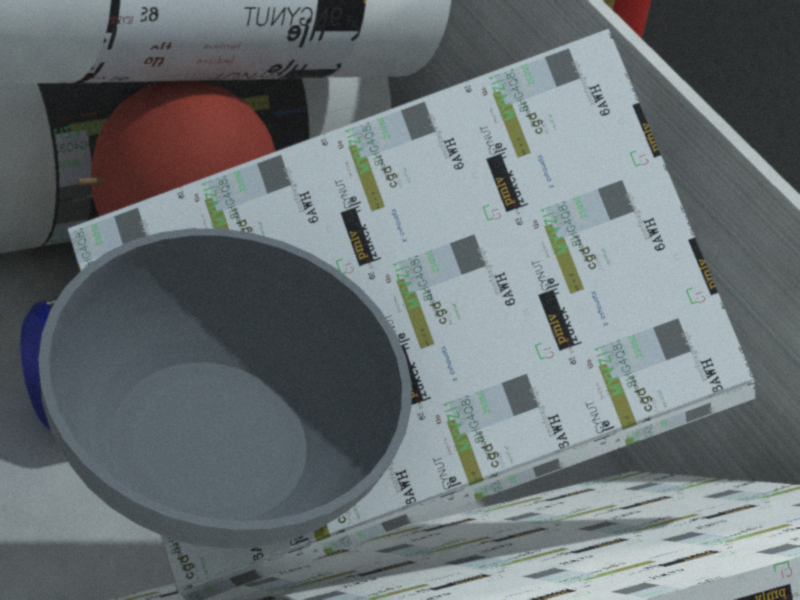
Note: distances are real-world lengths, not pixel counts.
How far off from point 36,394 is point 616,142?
270 mm

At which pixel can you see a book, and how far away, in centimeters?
(484, 284), 75.0 centimeters

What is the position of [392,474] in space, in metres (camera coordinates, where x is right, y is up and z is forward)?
(-0.002, -0.055, 0.733)

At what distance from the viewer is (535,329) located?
74.2 cm

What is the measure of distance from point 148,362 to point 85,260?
0.174 feet

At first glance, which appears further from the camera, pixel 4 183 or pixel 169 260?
pixel 4 183

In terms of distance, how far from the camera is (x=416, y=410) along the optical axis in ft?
2.423

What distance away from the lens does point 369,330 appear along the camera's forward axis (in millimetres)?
731

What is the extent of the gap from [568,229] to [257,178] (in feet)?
0.347

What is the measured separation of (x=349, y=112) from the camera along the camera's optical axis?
3.291 ft

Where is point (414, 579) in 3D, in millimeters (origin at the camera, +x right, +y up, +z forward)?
(5, -87, 725)

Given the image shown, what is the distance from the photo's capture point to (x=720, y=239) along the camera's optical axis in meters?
0.848

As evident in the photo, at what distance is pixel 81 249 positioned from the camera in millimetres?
775

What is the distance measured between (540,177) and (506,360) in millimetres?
63

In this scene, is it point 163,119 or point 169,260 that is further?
point 163,119

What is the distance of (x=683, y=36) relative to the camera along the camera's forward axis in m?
1.234

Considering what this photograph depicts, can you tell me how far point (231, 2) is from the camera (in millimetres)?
873

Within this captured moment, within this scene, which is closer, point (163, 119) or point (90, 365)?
point (90, 365)
